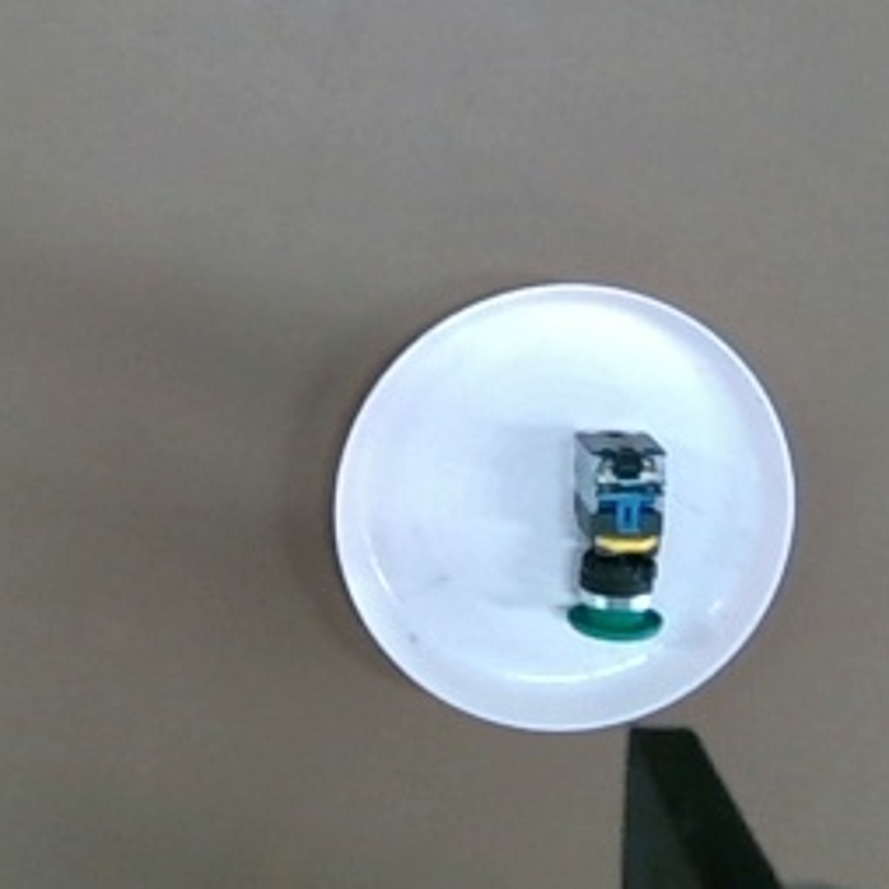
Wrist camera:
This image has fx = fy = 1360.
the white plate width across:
18.5 cm.
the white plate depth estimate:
55.8 cm.
